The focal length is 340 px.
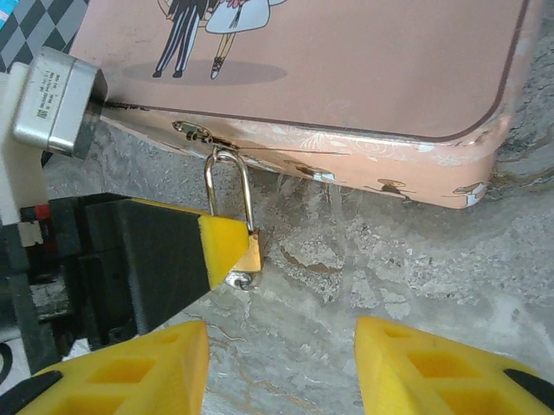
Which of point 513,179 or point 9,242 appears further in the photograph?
point 513,179

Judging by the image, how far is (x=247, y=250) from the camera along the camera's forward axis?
19.4 centimetres

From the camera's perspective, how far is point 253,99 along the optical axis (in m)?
0.13

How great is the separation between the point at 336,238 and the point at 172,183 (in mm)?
141

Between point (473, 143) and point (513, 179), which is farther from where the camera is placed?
point (513, 179)

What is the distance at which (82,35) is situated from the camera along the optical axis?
0.665ft

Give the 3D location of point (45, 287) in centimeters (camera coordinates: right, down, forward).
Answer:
(-9.0, 3.1, 12.9)

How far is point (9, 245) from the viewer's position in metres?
0.13

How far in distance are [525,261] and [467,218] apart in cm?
3.0

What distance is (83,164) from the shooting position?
12.95 inches

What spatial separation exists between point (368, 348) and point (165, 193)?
22.0 centimetres

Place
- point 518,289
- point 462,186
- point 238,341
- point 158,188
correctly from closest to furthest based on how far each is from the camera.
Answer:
point 462,186 → point 518,289 → point 238,341 → point 158,188

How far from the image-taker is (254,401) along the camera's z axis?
19.3 cm

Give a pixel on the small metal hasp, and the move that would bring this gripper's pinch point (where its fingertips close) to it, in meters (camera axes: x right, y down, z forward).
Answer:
(194, 129), offset (-0.040, -0.072, 0.062)

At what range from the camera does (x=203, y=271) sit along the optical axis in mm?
159

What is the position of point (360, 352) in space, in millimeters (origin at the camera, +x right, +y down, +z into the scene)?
(22, 38, 89)

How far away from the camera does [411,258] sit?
17.1 centimetres

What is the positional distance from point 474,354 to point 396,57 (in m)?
0.09
